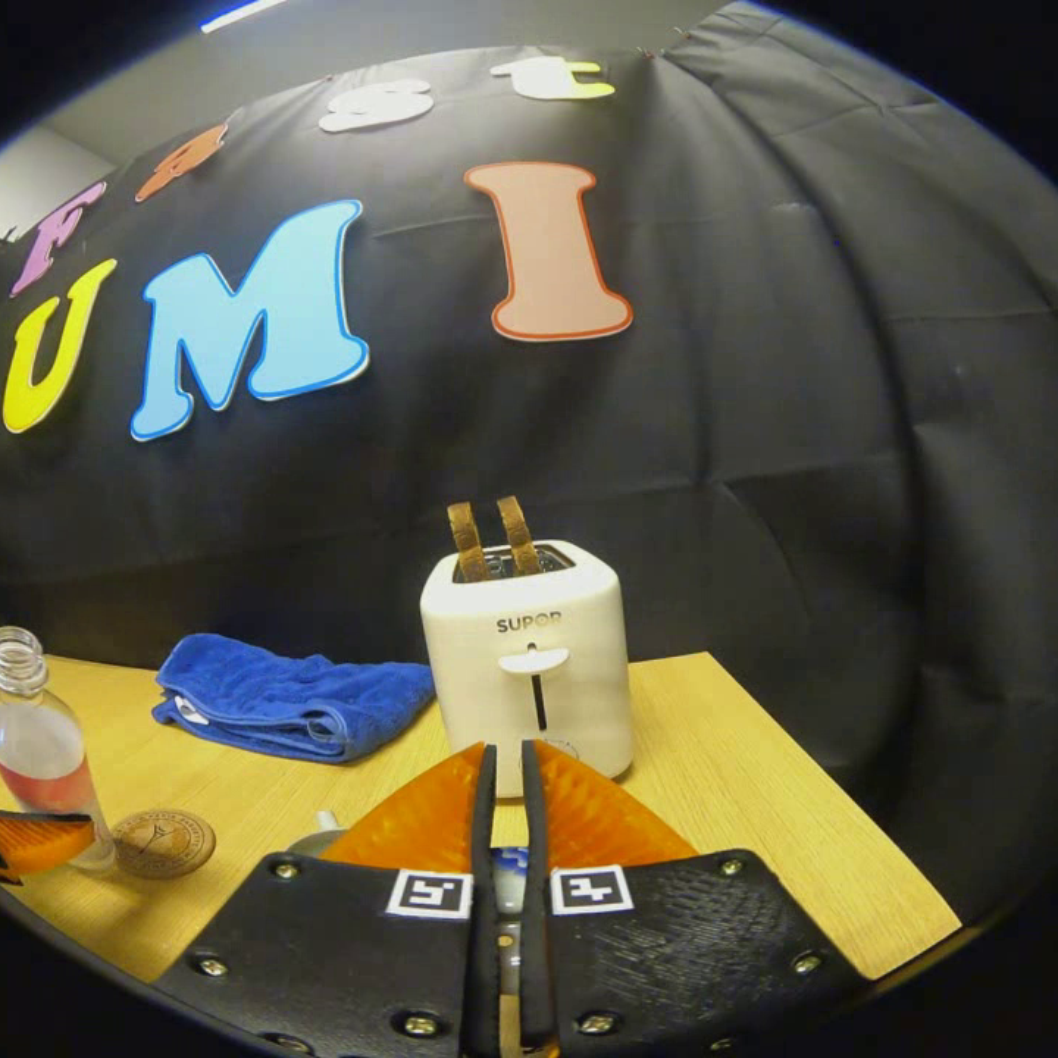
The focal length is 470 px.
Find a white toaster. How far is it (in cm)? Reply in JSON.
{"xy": [523, 634], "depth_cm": 24.2}
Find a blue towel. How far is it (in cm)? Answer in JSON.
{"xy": [288, 707], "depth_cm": 37.2}
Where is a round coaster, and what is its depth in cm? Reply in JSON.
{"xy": [165, 835], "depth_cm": 18.9}
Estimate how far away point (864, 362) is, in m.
0.32
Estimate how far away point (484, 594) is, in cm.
25.7
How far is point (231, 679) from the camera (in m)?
0.45
